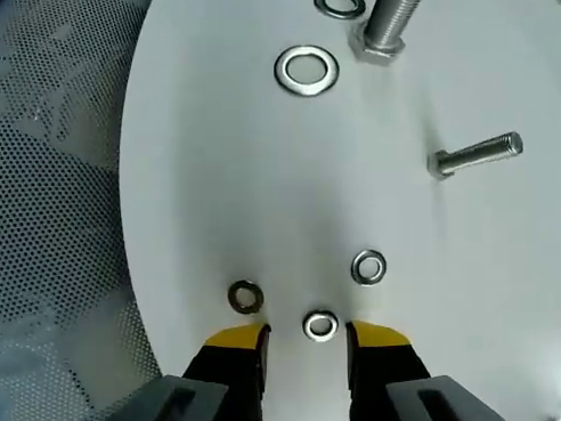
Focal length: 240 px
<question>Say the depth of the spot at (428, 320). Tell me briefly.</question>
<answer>Estimated at 12cm.</answer>
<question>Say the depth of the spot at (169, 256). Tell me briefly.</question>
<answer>Estimated at 13cm.</answer>
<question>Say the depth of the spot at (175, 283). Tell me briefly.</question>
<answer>Estimated at 13cm.</answer>
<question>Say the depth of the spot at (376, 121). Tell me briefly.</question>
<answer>Estimated at 12cm.</answer>
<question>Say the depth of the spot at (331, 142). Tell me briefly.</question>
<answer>Estimated at 12cm.</answer>
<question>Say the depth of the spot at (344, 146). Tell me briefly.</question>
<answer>Estimated at 12cm.</answer>
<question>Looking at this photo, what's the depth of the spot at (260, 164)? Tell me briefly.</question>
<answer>Maybe 12cm.</answer>
